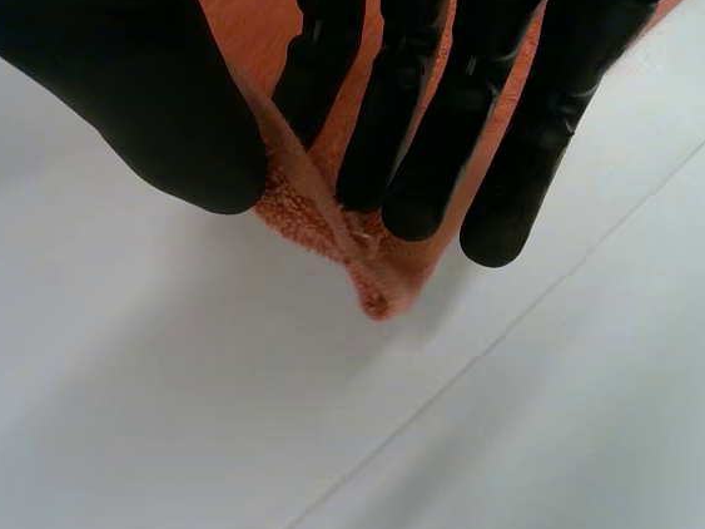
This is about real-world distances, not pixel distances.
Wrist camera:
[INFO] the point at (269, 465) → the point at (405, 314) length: 8.0 cm.
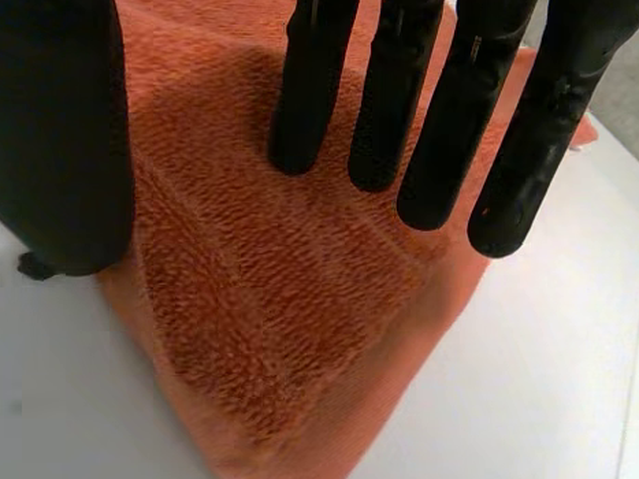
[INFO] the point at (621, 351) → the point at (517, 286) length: 6.2 cm.
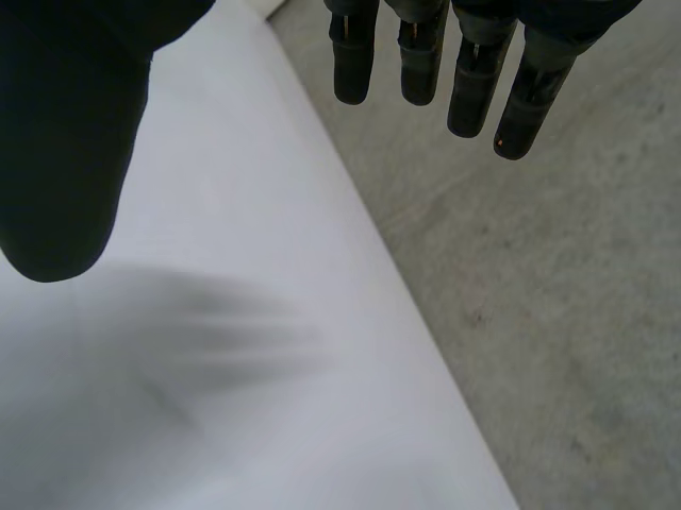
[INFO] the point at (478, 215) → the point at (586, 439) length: 33.8 cm.
